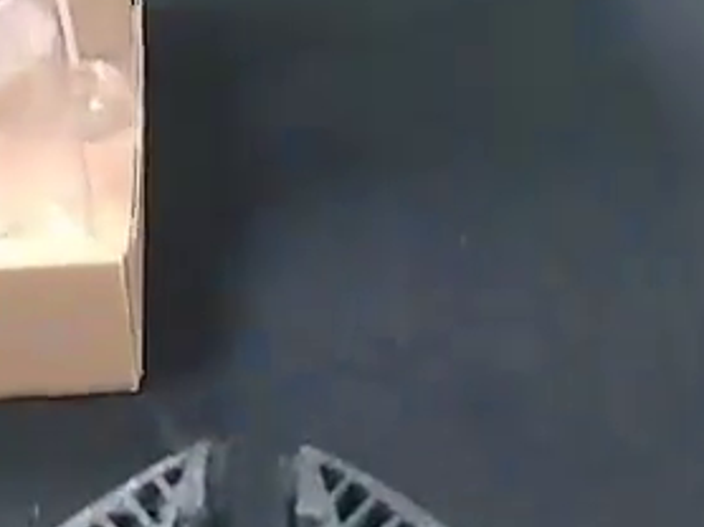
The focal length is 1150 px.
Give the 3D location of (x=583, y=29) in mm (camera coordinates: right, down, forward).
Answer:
(76, -77, 380)

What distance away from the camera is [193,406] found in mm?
286

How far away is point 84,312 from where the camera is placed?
283 millimetres

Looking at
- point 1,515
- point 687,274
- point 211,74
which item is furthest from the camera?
point 211,74

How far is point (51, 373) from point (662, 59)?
21.5 cm

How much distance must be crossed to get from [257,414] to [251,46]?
0.457 feet

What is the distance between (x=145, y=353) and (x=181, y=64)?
0.11 meters

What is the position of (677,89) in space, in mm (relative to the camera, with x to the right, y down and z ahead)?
(101, -54, 362)

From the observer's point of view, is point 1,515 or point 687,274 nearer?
point 1,515

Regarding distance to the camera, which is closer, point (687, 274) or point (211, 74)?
point (687, 274)

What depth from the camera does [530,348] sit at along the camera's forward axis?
0.30 metres

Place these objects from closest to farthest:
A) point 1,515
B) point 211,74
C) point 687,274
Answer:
point 1,515 < point 687,274 < point 211,74

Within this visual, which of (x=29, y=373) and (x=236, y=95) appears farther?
(x=236, y=95)

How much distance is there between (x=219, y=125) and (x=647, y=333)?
140 mm

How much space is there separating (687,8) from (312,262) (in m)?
0.17

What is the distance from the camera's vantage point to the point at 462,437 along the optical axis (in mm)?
282

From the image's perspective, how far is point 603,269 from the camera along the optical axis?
12.42 inches

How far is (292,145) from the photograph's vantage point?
34.5cm

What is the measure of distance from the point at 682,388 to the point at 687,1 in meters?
0.16

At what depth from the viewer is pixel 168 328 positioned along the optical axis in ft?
0.99

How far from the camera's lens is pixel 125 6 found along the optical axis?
34.5 centimetres

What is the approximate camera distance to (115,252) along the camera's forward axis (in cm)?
28.2

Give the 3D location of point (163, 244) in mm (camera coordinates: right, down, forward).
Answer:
(-53, -5, 319)
